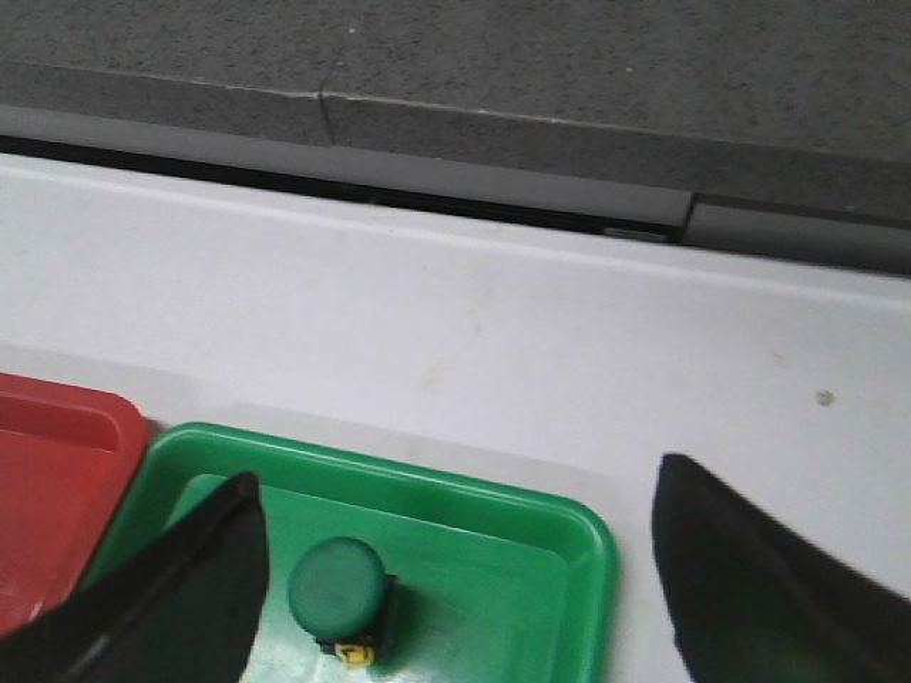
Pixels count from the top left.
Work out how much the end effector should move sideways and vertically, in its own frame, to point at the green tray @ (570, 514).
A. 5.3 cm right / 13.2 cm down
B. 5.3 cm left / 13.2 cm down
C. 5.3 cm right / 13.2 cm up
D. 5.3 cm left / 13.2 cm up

A.

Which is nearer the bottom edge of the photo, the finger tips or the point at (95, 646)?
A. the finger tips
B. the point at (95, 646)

B.

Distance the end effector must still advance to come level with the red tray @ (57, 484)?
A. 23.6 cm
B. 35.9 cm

A.

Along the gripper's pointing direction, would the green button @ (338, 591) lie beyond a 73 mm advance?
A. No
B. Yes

B.

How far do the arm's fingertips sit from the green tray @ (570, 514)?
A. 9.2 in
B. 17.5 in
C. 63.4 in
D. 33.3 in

A.

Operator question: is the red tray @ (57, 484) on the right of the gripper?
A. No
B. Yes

A.

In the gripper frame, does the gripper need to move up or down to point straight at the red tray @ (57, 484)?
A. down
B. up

A.

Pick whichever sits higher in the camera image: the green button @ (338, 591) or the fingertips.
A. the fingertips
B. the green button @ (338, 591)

A.

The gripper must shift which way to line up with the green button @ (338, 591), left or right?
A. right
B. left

B.

